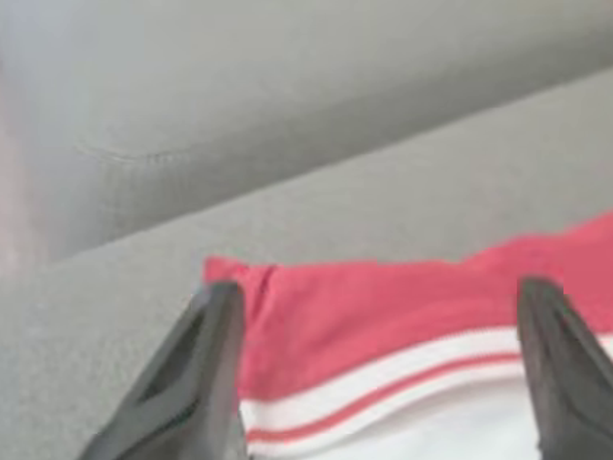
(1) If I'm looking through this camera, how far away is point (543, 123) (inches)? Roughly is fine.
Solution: Maybe 15 inches.
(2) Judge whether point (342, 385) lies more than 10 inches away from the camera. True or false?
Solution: false
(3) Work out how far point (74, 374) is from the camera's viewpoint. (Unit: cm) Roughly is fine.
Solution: 25 centimeters from the camera.
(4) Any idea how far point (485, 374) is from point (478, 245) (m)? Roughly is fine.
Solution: It comes to 0.10 meters.
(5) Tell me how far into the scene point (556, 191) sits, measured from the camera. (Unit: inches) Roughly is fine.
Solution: I'd estimate 12 inches.
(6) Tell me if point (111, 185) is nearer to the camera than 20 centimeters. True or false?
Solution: false
